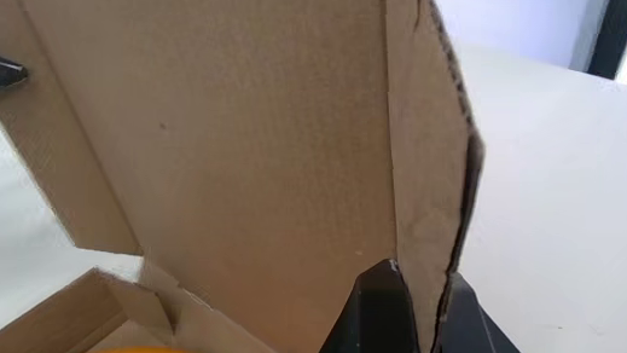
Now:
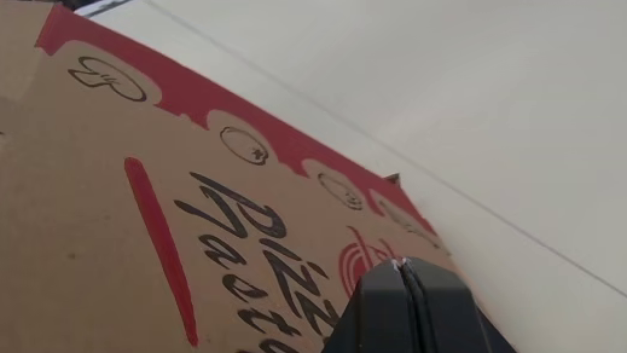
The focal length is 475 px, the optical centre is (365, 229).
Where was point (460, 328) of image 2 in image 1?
on the gripper
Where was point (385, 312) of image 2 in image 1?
on the gripper
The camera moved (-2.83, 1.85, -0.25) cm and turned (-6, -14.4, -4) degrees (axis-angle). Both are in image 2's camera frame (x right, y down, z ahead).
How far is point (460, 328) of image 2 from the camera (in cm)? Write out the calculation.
In image 1: it moves with the camera, so can't triangulate
Estimated depth ≈ 6.9 cm
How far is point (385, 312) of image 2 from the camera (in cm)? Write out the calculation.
In image 1: it moves with the camera, so can't triangulate
Estimated depth ≈ 7.0 cm
